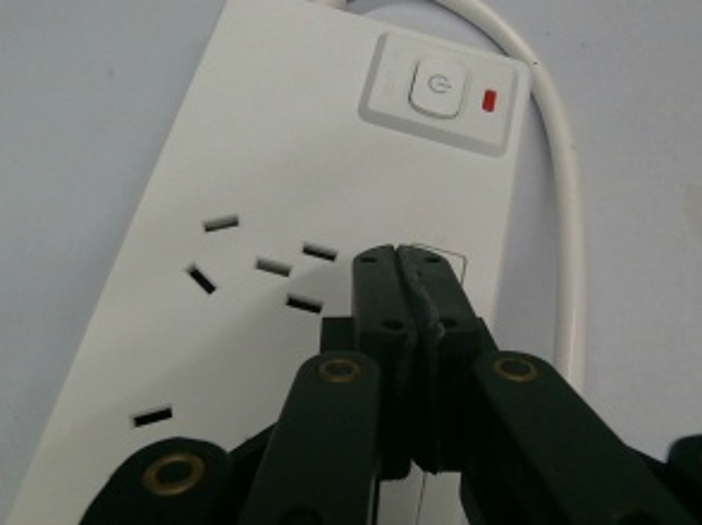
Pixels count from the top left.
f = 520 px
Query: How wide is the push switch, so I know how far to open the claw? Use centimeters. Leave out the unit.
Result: 1.2
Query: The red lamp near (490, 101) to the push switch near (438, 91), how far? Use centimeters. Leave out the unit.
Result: 1.4
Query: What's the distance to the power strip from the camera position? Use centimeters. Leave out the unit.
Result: 12.0
